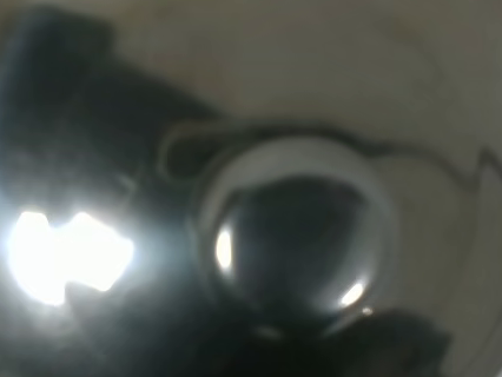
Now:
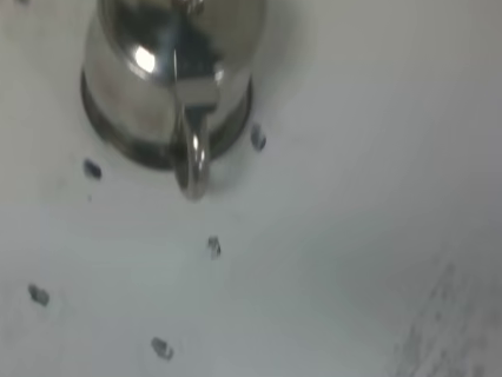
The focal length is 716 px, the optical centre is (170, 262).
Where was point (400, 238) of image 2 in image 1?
out of view
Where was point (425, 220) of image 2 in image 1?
out of view
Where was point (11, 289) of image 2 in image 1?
out of view
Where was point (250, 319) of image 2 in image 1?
out of view
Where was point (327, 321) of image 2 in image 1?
out of view
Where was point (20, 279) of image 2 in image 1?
out of view
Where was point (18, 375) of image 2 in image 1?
out of view
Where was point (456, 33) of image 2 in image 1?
out of view
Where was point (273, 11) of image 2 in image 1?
out of view
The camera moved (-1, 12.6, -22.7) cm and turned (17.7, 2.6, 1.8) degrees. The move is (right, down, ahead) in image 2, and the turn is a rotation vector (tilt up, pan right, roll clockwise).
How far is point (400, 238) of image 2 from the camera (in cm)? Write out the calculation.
Same point in image 1: out of view, so can't triangulate
Depth ~ 39.9 cm
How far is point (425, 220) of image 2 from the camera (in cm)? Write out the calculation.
Same point in image 1: out of view, so can't triangulate
Depth ~ 40.3 cm
